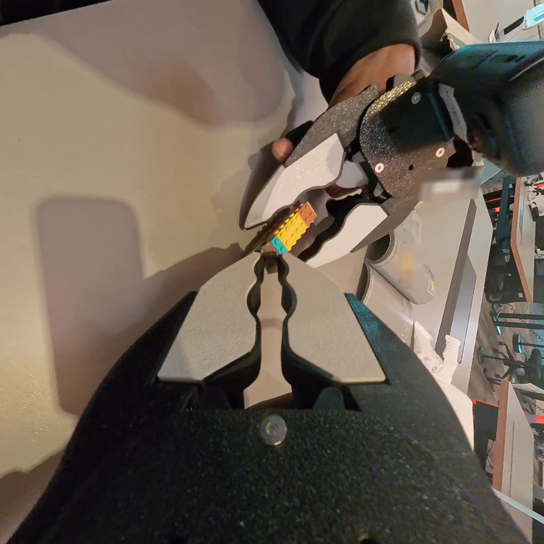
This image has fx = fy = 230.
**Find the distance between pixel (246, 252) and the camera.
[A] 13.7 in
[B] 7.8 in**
B

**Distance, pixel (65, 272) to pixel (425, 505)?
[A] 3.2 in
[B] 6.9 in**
B

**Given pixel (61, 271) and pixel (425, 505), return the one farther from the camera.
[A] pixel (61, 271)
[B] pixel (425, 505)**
A

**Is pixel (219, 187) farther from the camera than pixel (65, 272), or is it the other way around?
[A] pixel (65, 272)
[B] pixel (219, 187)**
B

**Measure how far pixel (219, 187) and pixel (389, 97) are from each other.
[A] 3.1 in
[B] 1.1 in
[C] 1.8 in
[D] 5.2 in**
D

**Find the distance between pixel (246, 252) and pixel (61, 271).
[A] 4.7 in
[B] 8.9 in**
A

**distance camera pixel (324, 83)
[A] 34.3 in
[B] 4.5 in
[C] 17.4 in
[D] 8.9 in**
D

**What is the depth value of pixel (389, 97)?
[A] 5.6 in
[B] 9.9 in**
A

